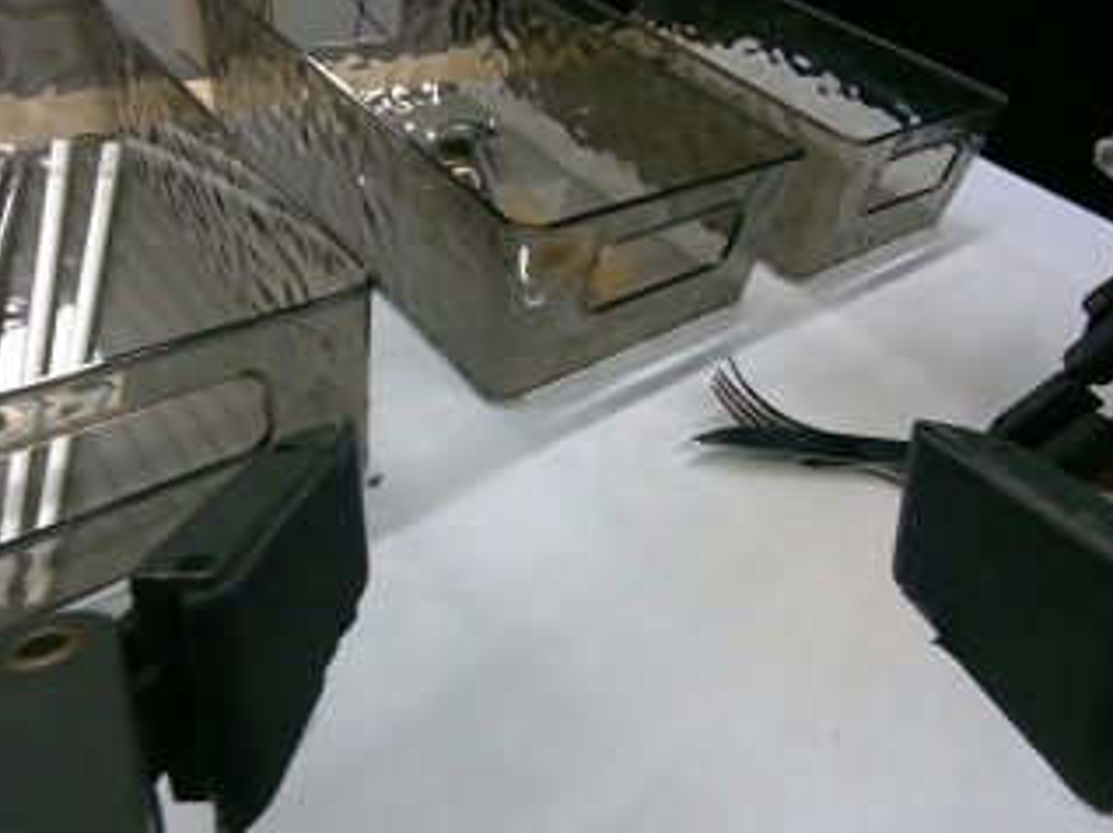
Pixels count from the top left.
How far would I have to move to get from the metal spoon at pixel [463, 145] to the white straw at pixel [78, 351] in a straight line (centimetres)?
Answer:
~23.0 cm
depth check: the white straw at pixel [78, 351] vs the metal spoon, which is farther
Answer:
the metal spoon
